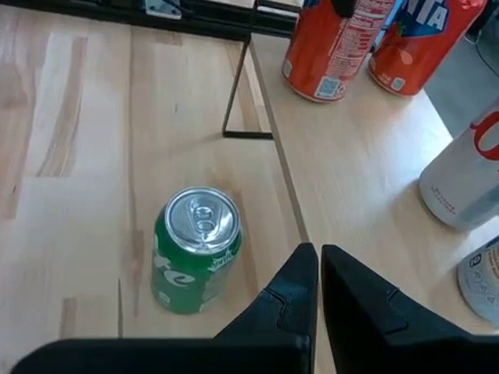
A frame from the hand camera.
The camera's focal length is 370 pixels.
Question: Toward the orange can near (340, 24): must the green Sprite can near (197, 232) shift left or right in the frame?
[A] left [B] right
Answer: B

Question: Looking at the frame, which way is the orange can near (340, 24) from the green Sprite can near (197, 232), up or down?
[A] down [B] up
Answer: B

Question: Does the green Sprite can near (197, 232) measure more than 12 centimeters in width?
[A] Yes [B] No
Answer: B

